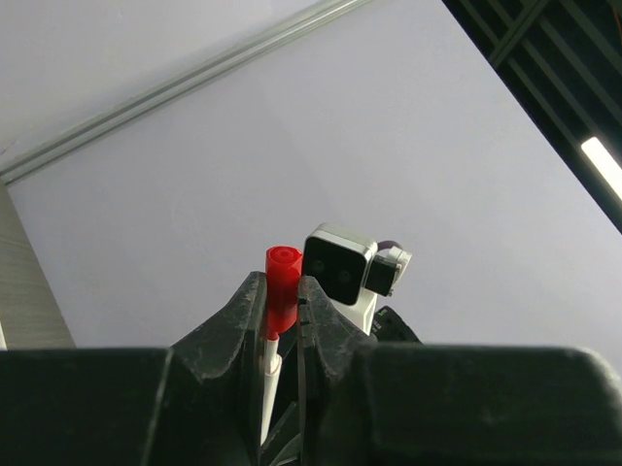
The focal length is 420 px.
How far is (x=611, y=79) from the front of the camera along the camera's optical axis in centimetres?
204.0

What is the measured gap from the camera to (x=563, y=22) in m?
2.12

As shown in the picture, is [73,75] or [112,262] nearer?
[73,75]

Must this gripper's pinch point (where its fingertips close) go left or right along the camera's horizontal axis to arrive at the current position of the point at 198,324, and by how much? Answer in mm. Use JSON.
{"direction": "left", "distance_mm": 178}

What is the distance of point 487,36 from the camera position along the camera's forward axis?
2.44 meters

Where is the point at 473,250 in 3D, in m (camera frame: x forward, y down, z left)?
(0.756, 0.032, -0.286)

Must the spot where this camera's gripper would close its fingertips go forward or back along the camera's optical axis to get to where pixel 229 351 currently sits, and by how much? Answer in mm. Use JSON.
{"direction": "back", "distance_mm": 69}

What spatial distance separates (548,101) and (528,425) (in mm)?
2685

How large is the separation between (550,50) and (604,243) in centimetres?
187.5

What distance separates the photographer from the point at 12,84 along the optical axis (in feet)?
1.95

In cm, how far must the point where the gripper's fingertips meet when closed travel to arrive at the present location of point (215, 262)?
59.7

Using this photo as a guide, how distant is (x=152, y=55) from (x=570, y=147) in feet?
7.45

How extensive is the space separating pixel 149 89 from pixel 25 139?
23.1cm

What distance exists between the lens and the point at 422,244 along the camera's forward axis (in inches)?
29.70

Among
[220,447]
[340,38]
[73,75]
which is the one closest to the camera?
[220,447]

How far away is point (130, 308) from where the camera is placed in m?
0.70

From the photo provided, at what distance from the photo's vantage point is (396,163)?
788 millimetres

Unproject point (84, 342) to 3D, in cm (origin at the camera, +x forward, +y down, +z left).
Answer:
(67.5, 18.3, 37.9)

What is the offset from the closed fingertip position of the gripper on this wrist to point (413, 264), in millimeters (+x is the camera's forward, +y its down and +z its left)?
(596, 37, -189)

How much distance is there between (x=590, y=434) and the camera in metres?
0.03

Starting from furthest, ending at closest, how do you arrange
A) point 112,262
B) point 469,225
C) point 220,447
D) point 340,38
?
point 340,38 → point 469,225 → point 112,262 → point 220,447

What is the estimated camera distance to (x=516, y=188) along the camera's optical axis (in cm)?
78.9

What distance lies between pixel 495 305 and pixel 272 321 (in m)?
0.69

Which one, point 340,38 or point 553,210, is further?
point 340,38

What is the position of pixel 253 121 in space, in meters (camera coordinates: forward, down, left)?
(0.792, -0.210, 0.110)

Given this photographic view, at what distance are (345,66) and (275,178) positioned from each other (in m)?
0.27

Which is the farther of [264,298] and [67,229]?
[67,229]
